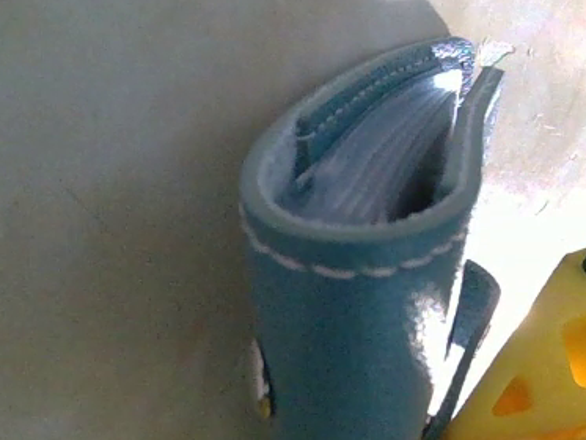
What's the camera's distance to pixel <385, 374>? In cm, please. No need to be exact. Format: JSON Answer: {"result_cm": 5}
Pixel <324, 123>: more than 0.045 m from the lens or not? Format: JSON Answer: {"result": true}
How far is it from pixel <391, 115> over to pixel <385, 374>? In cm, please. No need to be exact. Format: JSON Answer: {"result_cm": 5}
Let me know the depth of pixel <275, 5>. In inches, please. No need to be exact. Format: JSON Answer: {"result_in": 3}
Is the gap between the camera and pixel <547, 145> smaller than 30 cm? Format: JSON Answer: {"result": true}
